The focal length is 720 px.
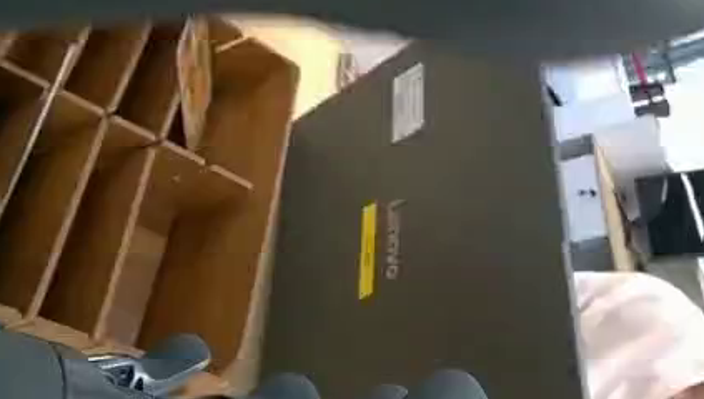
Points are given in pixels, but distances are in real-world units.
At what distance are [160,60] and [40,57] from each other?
2.34 inches

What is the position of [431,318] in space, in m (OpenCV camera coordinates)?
(0.046, 0.071, 0.433)

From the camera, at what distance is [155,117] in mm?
339

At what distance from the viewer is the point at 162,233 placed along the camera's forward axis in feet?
1.22

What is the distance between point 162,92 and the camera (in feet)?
1.14

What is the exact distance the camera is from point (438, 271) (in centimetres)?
44.7

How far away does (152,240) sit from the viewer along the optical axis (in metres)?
0.37

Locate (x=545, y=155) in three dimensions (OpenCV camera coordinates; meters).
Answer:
(0.110, -0.025, 0.426)

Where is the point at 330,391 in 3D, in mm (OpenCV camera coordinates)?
(-15, 125, 466)

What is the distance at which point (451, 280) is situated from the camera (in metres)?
0.44

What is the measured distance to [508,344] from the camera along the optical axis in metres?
0.39

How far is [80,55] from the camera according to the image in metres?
0.35

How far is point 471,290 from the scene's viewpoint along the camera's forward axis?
421 mm
